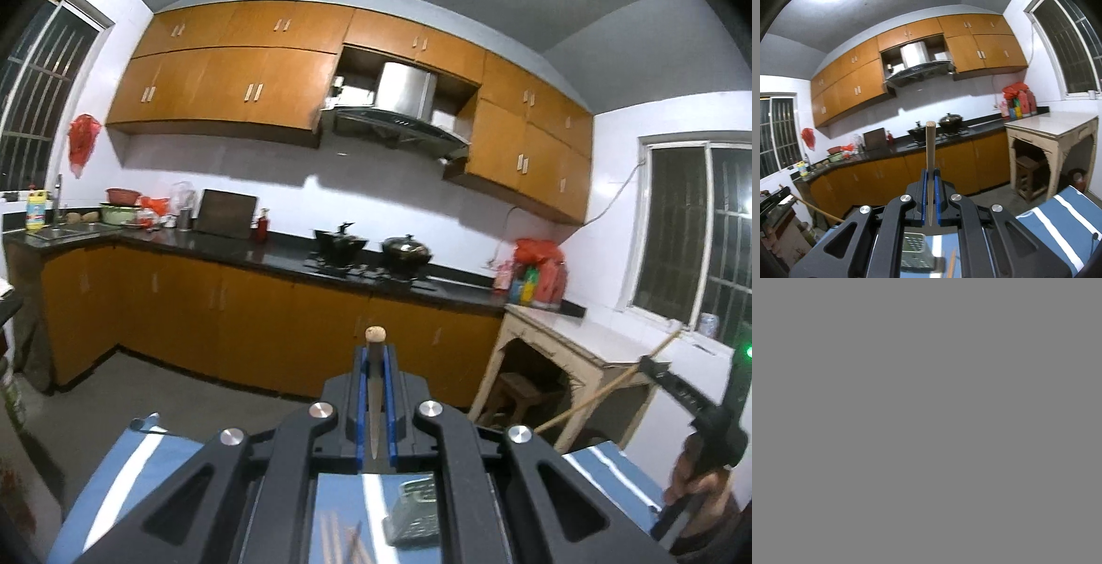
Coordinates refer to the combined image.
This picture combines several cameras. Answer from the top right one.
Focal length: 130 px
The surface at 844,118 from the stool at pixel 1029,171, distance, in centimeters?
They're about 276.5 cm apart.
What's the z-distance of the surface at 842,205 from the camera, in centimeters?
Approximately 143.1 cm.
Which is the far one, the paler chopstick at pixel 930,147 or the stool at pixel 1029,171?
The farther one is the stool.
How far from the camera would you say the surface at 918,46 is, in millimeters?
Estimated at 1435 mm.
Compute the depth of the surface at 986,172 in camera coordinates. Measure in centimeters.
Roughly 138.7 cm.
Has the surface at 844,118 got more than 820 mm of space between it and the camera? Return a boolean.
true
